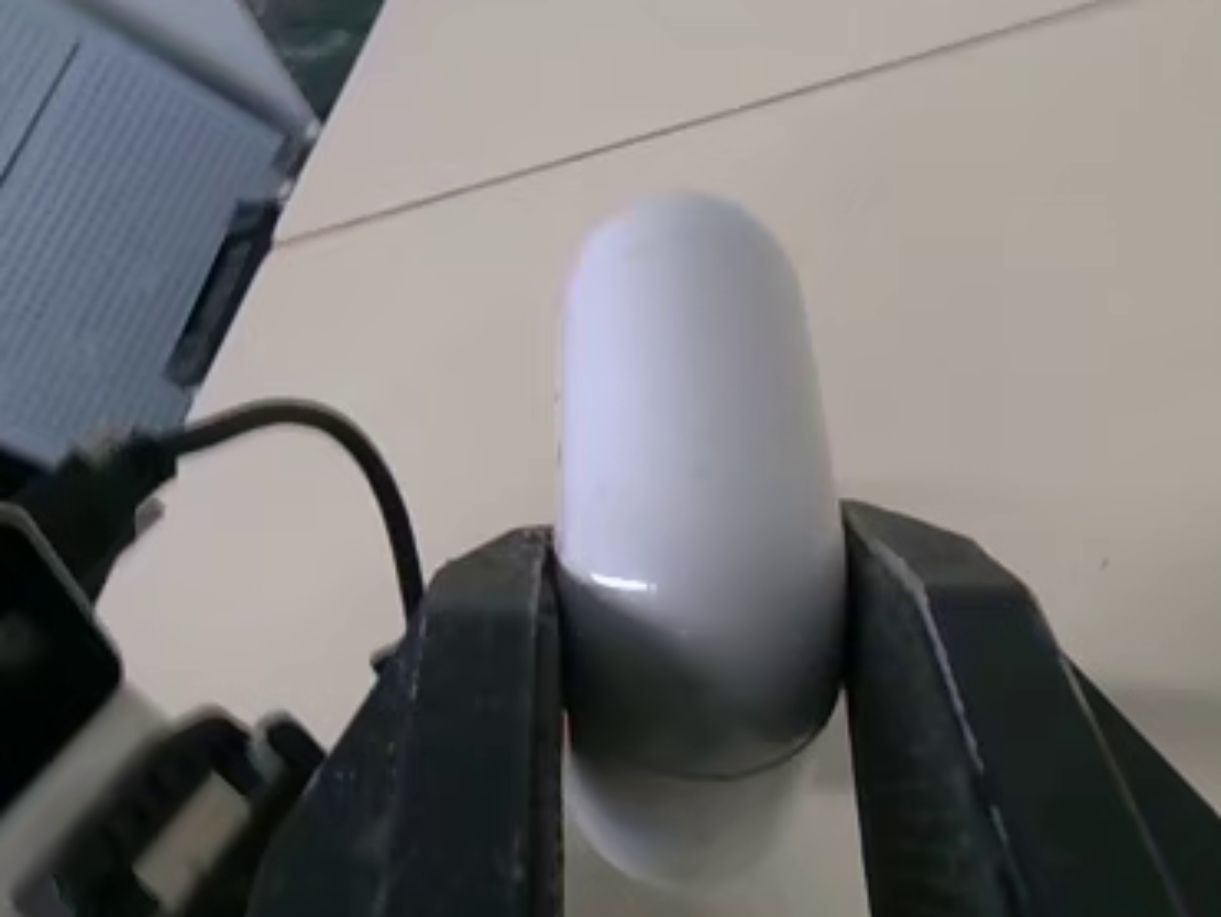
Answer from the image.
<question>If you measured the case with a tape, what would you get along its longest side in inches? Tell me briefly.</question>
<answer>A ruler laid along the case would read about 2.2 inches.</answer>
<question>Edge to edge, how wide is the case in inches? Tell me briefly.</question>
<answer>The physical width of the case comes out to 0.8 inches.</answer>
